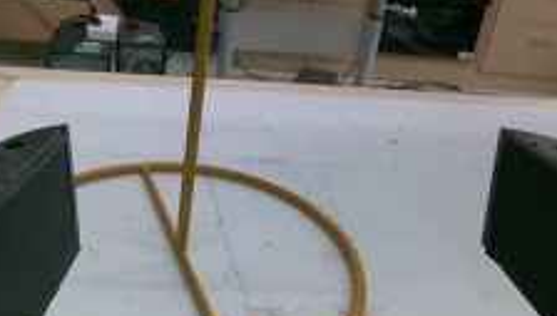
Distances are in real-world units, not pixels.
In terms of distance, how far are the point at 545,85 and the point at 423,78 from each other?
704 millimetres

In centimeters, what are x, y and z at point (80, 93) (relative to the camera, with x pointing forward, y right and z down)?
(39.5, -15.0, -4.9)

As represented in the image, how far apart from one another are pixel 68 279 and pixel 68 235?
0.423 ft

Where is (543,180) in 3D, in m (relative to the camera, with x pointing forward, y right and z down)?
(0.092, 0.043, 0.003)

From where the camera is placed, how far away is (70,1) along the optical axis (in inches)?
94.71

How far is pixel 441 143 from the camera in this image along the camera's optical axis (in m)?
0.408

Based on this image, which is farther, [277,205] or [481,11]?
[481,11]

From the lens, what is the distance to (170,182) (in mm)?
292

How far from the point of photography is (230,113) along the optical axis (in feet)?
1.313

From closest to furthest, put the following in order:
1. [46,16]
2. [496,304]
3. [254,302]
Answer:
[254,302], [496,304], [46,16]

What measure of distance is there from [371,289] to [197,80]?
4.50 inches

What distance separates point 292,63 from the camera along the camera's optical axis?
2.857 meters

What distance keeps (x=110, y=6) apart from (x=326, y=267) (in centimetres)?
260.4

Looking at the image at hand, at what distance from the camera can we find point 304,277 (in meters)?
0.235

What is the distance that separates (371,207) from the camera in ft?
0.988

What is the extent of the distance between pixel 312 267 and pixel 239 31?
1.796 metres

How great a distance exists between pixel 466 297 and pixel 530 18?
313.6 cm

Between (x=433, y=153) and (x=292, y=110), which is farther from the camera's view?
(x=292, y=110)

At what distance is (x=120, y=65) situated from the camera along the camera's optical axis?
5.541ft

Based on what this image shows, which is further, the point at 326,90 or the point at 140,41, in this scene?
the point at 140,41

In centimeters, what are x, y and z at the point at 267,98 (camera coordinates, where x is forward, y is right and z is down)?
(43.9, -1.0, -4.9)

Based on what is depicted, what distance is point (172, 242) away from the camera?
0.795 ft

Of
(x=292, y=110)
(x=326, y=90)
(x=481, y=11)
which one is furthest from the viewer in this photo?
(x=481, y=11)
